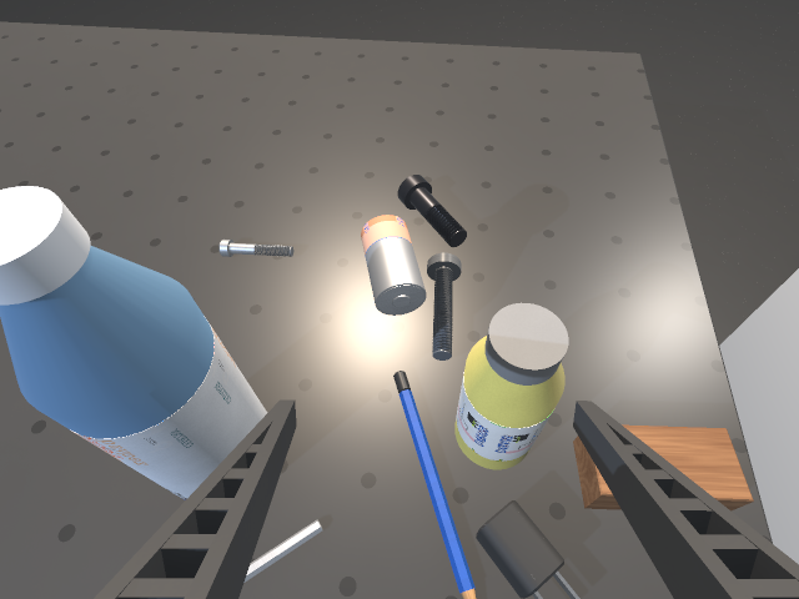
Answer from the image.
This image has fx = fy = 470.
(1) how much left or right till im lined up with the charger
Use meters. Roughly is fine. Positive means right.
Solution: +0.04
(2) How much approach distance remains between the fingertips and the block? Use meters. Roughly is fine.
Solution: 0.09
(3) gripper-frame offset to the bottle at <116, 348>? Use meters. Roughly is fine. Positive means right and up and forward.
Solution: (-0.09, +0.01, +0.02)
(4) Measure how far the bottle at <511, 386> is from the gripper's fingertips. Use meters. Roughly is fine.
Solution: 0.07
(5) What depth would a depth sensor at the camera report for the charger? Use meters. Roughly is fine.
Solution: 0.20
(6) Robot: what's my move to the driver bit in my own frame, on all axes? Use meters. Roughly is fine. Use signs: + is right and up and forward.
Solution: (-0.06, -0.12, +0.07)
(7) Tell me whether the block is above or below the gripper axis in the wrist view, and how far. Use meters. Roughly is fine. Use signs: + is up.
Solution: -0.07
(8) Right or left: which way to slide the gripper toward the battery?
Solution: left
